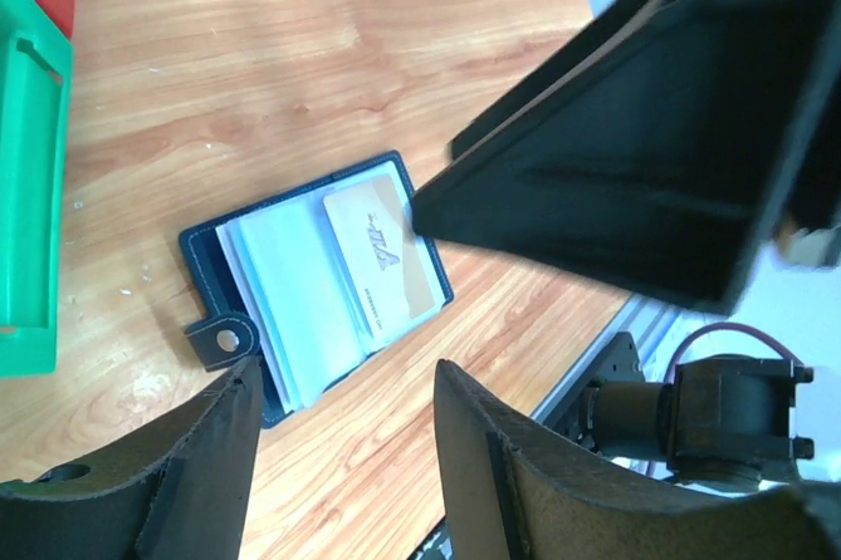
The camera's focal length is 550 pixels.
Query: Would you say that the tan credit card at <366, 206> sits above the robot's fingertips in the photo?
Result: Yes.
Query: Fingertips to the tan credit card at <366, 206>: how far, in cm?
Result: Approximately 17.7 cm.
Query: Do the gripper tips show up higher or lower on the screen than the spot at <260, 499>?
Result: Higher.
